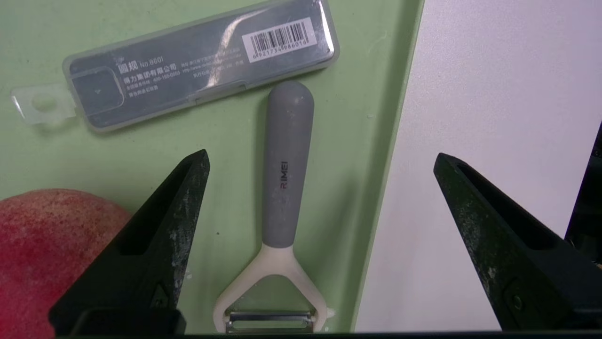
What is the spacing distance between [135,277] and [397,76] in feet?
0.507

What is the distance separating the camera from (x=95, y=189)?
6.28 inches

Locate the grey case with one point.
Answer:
(201,66)

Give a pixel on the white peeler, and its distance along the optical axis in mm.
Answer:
(282, 188), 151 mm

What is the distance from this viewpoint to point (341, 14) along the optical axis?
16.0 cm

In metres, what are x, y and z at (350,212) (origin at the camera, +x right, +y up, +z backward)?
(0.029, -0.024, -0.178)

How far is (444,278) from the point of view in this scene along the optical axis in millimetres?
195

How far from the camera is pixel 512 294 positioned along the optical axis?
0.078 metres

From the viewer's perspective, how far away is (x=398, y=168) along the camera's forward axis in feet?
0.587

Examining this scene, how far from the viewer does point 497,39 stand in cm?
17.3

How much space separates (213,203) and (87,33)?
0.344 ft

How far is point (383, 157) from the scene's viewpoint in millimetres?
168

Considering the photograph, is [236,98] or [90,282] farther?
[236,98]

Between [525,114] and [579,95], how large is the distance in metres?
0.037

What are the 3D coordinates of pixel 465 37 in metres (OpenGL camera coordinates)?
(0.094, 0.076, -0.171)

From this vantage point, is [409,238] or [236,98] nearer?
[236,98]

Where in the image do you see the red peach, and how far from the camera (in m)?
(42, 245), 0.105 m

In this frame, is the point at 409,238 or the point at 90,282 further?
the point at 409,238

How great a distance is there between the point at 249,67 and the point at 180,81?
3.3 centimetres

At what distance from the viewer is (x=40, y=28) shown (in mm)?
145
